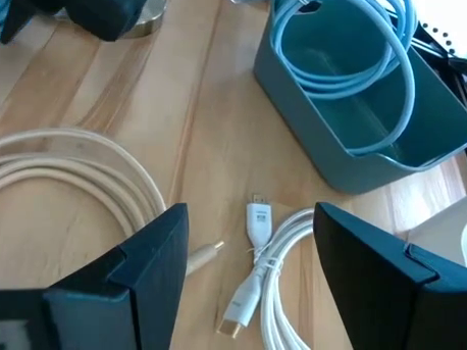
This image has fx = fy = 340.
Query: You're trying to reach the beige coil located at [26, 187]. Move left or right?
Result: With the gripper as reference, the beige coil located at [26, 187] sits to the left.
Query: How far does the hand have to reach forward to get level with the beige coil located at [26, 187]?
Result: Ignoring sideways offset, the beige coil located at [26, 187] is ahead of the fingertips along the gripper's axis by 11.0 centimetres.
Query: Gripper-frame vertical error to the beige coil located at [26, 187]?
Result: The up/down offset of the beige coil located at [26, 187] from the tool axis, in gripper coordinates, is 3.7 centimetres down.
